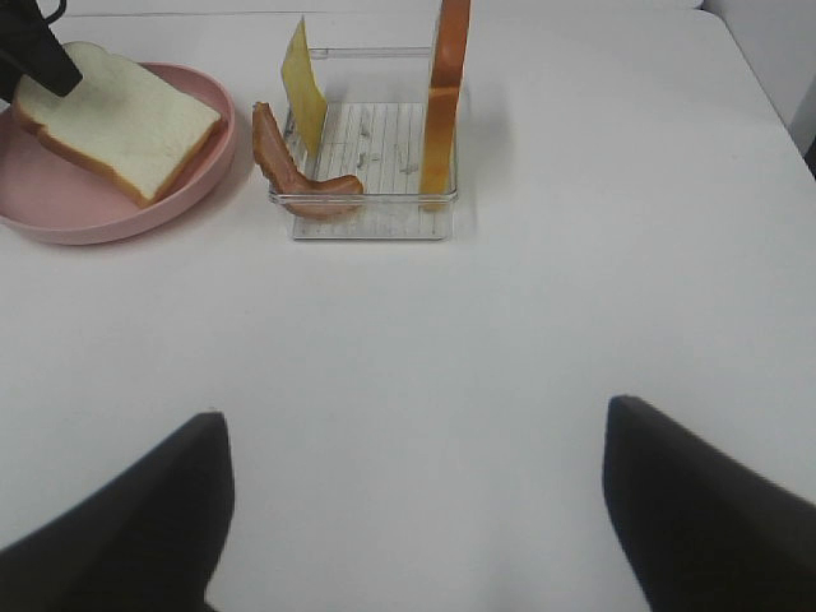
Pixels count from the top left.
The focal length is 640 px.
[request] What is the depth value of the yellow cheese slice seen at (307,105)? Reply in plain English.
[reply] Approximately 52.9 cm.
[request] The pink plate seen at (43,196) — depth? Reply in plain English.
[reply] About 50.9 cm from the camera.
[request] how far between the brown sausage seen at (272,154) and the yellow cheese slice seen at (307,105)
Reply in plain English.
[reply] The distance is about 10.7 cm.
